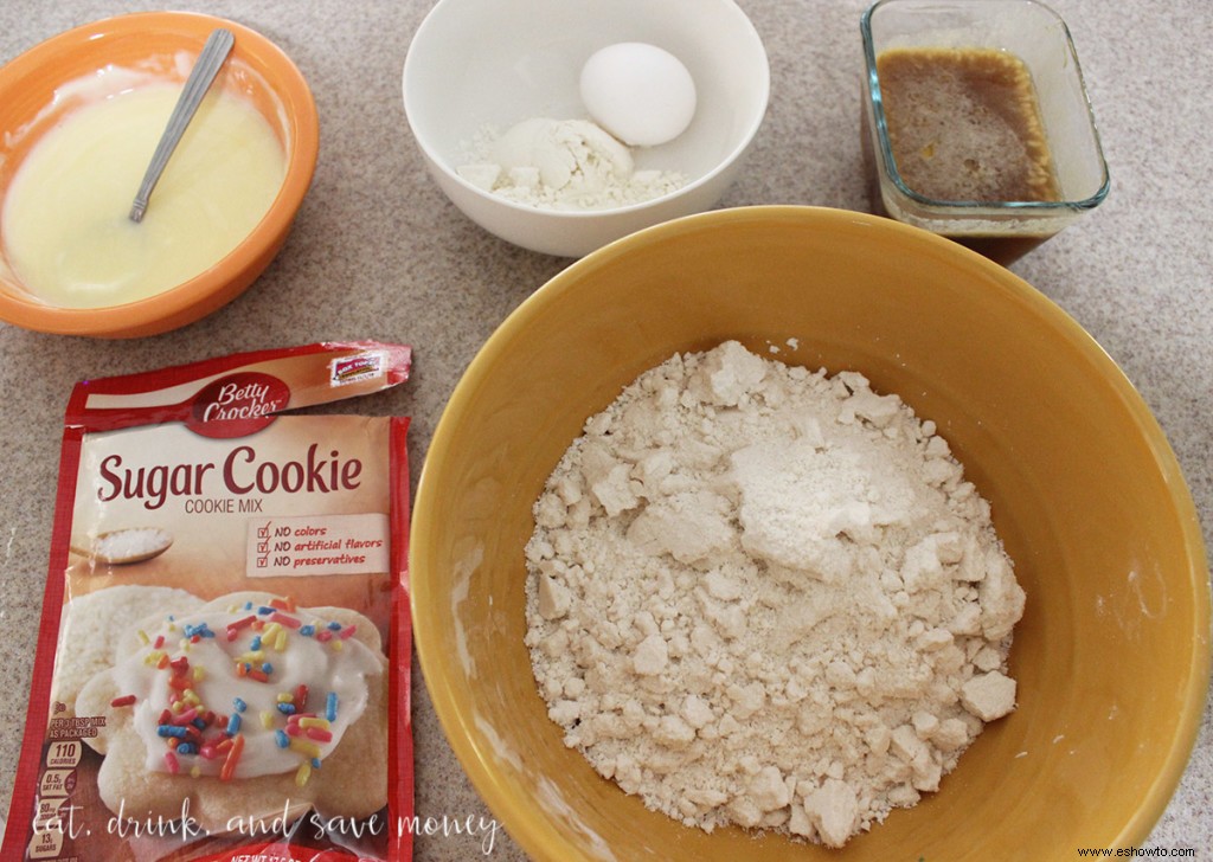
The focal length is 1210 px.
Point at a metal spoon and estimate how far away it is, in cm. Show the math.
Pixel: (185, 114)
Edge pixels: (132, 218), (223, 30)
Span in pixels = √((223 − 132)² + (218 − 30)²) = 209 px
Real span ≈ 9.7 cm
Depth = focal length × real span / span in pixels = 1210 × 9.7 / 209 = 56.2 cm
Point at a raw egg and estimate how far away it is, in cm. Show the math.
Pixel: (639, 92)
Edge pixels: (584, 65), (691, 120)
Span in pixels = √((691 − 584)² + (120 − 65)²) = 120 px
Real span ≈ 5.5 cm
Depth = focal length × real span / span in pixels = 1210 × 5.5 / 120 = 55.5 cm
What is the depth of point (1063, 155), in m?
0.520
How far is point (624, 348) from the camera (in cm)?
49.9
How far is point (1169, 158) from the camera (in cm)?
57.3
